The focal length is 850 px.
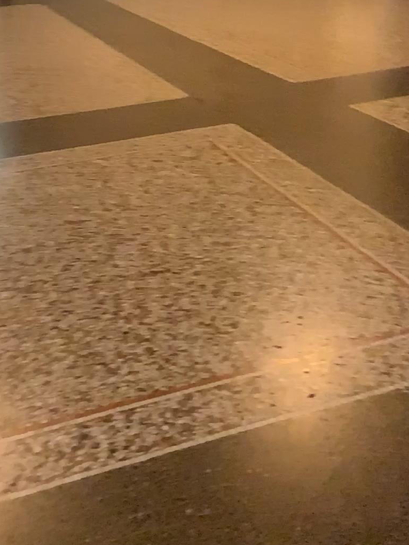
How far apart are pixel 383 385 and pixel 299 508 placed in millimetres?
424

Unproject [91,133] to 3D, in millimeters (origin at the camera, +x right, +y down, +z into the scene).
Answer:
(-480, -589, 3544)

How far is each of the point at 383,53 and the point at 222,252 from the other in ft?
8.69

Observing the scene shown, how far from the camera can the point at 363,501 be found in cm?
151

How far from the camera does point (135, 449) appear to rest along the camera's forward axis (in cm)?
168

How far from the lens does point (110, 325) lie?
210 cm

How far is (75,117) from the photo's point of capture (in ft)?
12.4

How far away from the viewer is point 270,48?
15.7 feet

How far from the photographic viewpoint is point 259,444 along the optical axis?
5.48 feet

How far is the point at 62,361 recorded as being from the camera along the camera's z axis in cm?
196

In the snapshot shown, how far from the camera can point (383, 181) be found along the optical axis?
2.89 meters

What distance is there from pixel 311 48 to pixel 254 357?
10.6ft

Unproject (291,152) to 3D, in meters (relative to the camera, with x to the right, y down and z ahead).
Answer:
(0.33, -0.45, 3.20)

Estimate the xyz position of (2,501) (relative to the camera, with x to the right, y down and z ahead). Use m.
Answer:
(-0.36, 0.41, 1.55)

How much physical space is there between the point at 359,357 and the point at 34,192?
145 cm

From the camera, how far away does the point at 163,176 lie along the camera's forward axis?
302cm
